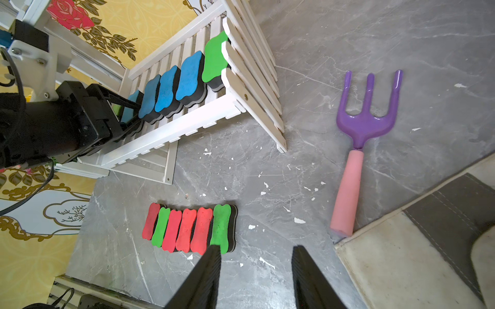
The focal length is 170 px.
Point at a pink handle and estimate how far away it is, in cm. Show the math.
Pixel: (348, 195)
Opposite edges: (340, 235), (355, 150)
Span in pixels = √((355 - 340)² + (235 - 150)²) = 86 px
Actual span ≈ 10.3 cm
Depth = focal length × actual span / span in pixels = 170 × 10.3 / 86 = 20.4 cm
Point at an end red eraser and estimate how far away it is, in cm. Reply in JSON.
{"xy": [155, 206], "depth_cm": 38.1}
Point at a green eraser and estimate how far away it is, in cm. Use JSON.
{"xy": [157, 239], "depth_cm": 34.7}
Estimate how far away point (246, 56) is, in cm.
21.2
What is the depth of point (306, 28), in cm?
36.1
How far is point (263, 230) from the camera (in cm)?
27.2
